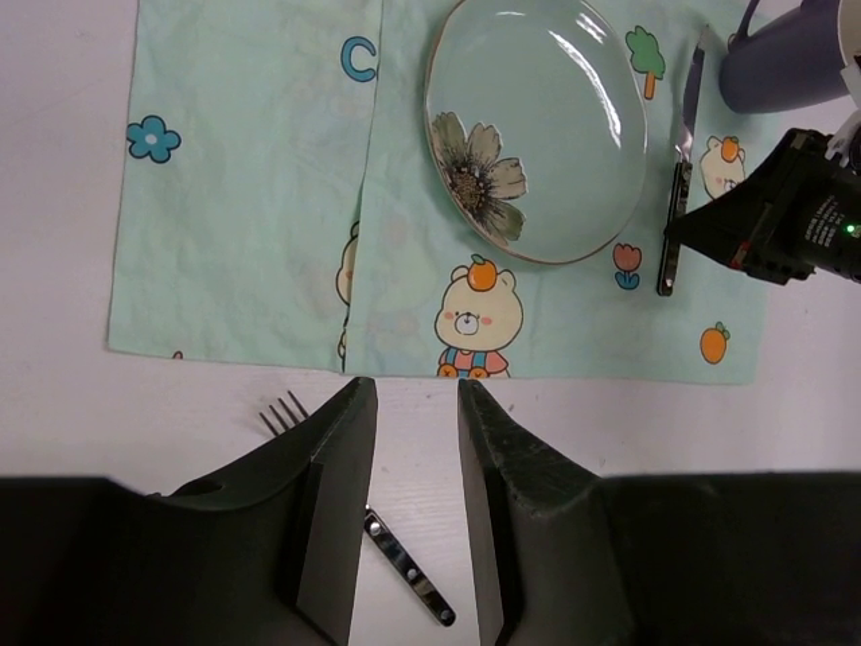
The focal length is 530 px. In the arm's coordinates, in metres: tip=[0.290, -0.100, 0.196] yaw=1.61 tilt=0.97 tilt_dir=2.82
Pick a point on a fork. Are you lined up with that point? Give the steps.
Fork: pixel (378, 530)
Where the gripper would land if lowered vertically: (283, 356)
Gap right in the picture ≈ 0.060 m
Gap up in the picture ≈ -0.116 m
Picture right, in the arm's axes = (cos(yaw), sin(yaw)) = (cos(1.61), sin(1.61)) = (-0.039, 0.999)
Picture up, in the arm's axes = (-sin(yaw), cos(yaw)) = (-0.999, -0.039)
Move = gap right × picture right + gap up × picture up = 0.060 × (-0.039, 0.999) + (-0.116) × (-0.999, -0.039) = (0.114, 0.064) m
Goal = tip + move = (0.290, -0.100) + (0.114, 0.064) = (0.404, -0.036) m
Length of the move = √(0.114² + 0.064²) = 0.131 m
Lined up (within 0.02 m)? 0.131 ≥ 0.02, so no
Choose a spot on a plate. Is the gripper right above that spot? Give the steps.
Plate: pixel (536, 113)
Where the gripper would land if lowered vertically: (283, 356)
Gap right in the picture ≈ 0.182 m
Gap up in the picture ≈ 0.174 m
Picture right, in the arm's axes = (cos(yaw), sin(yaw)) = (cos(1.61), sin(1.61)) = (-0.039, 0.999)
Picture up, in the arm's axes = (-sin(yaw), cos(yaw)) = (-0.999, -0.039)
Move = gap right × picture right + gap up × picture up = 0.182 × (-0.039, 0.999) + 0.174 × (-0.999, -0.039) = (-0.181, 0.175) m
Goal = tip + move = (0.290, -0.100) + (-0.181, 0.175) = (0.109, 0.075) m
Length of the move = √((-0.181)² + 0.175²) = 0.252 m
Lined up (within 0.02 m)? 0.252 ≥ 0.02, so no
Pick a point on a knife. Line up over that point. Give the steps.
Knife: pixel (682, 174)
Where the gripper would land if lowered vertically: (283, 356)
Gap right in the picture ≈ 0.339 m
Gap up in the picture ≈ 0.148 m
Picture right, in the arm's axes = (cos(yaw), sin(yaw)) = (cos(1.61), sin(1.61)) = (-0.039, 0.999)
Picture up, in the arm's axes = (-sin(yaw), cos(yaw)) = (-0.999, -0.039)
Move = gap right × picture right + gap up × picture up = 0.339 × (-0.039, 0.999) + 0.148 × (-0.999, -0.039) = (-0.161, 0.333) m
Goal = tip + move = (0.290, -0.100) + (-0.161, 0.333) = (0.129, 0.233) m
Length of the move = √((-0.161)² + 0.333²) = 0.370 m
Lined up already (within 0.02 m)? 0.370 ≥ 0.02, so no
